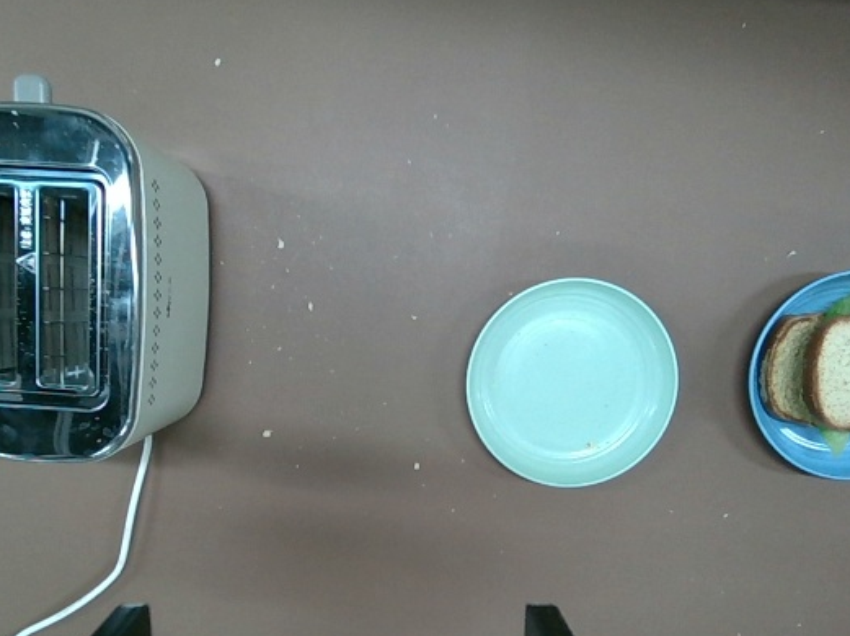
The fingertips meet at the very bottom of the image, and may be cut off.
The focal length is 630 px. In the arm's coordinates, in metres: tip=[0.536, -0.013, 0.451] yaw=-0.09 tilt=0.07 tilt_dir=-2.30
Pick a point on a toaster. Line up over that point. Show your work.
Toaster: at (66, 232)
Spot straight below the gripper: (389, 376)
Gap right in the picture ≈ -0.230 m
Gap up in the picture ≈ 0.131 m
Picture right, in the arm's axes = (cos(yaw), sin(yaw)) = (cos(-0.09), sin(-0.09)) = (0.996, -0.090)
Picture up, in the arm's axes = (-sin(yaw), cos(yaw)) = (0.090, 0.996)
Move = gap right * picture right + gap up * picture up = -0.230 * (0.996, -0.090) + 0.131 * (0.090, 0.996) = (-0.217, 0.151) m
New position = tip + move = (0.536, -0.013) + (-0.217, 0.151) = (0.319, 0.138) m
Distance to move = sqrt((-0.217)^2 + 0.151^2) = 0.264 m
Already lined up (within 0.02 m)? 0.264 >= 0.02, so no
